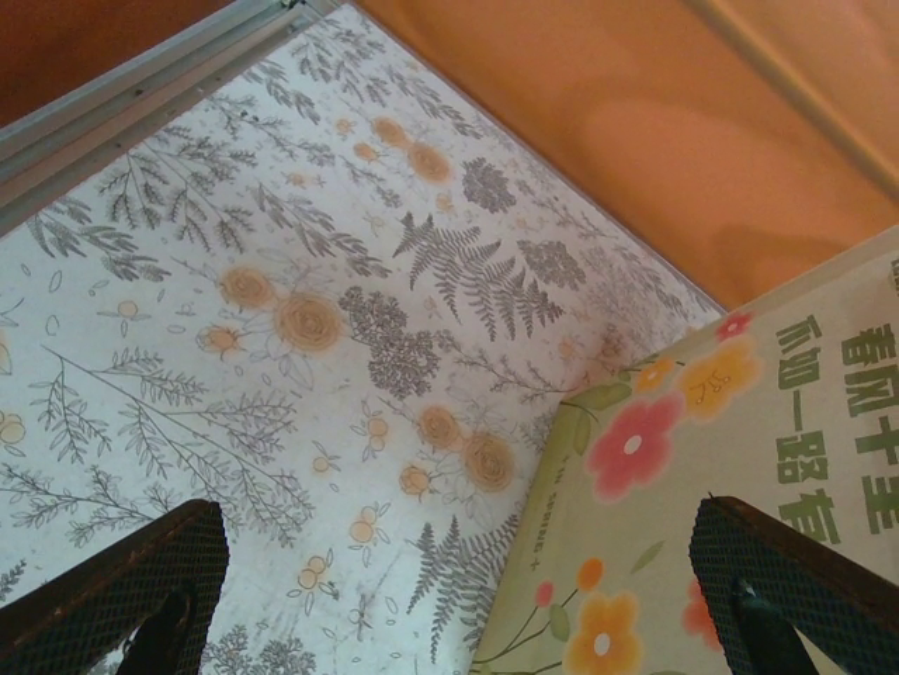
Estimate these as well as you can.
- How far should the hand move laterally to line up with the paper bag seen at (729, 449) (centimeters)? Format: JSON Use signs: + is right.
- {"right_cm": 11.8}
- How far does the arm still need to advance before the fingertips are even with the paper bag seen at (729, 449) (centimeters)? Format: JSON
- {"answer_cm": 12.0}
